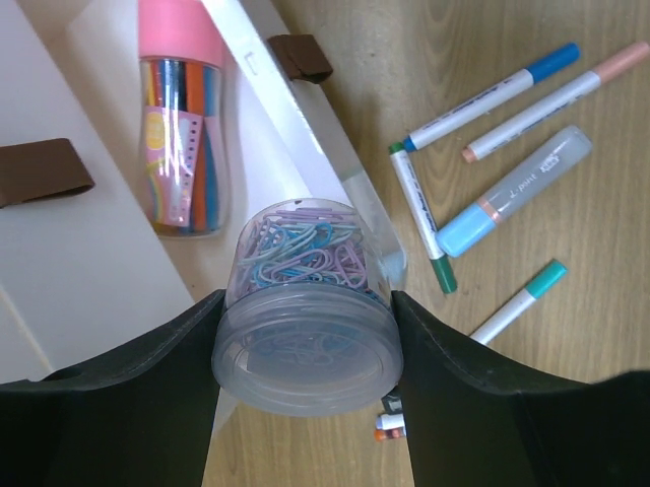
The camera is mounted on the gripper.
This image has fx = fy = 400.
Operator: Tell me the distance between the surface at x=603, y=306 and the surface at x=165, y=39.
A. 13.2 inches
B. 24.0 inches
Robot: A
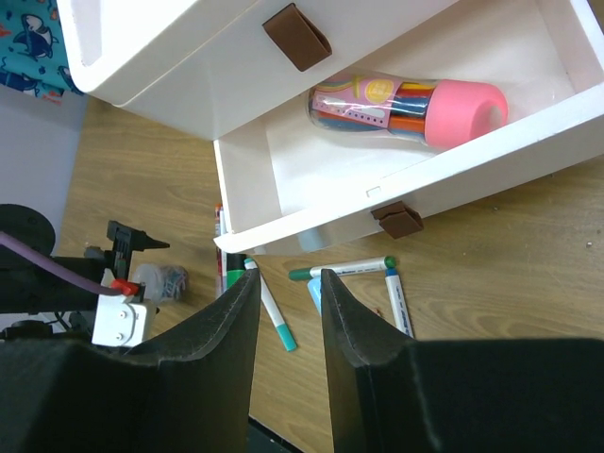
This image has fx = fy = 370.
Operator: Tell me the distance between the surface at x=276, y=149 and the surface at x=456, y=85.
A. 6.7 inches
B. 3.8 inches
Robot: A
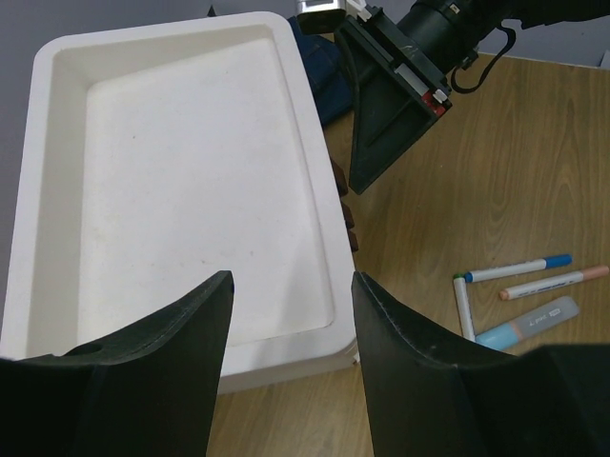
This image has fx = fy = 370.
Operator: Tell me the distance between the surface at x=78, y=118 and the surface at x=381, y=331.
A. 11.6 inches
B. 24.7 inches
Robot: A
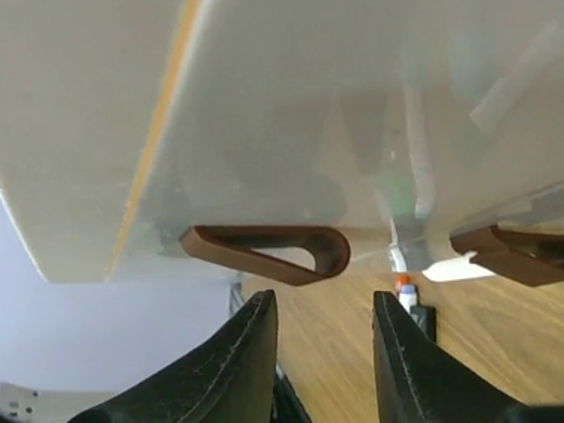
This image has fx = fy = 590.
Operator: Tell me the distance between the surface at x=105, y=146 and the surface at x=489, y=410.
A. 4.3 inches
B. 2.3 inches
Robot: B
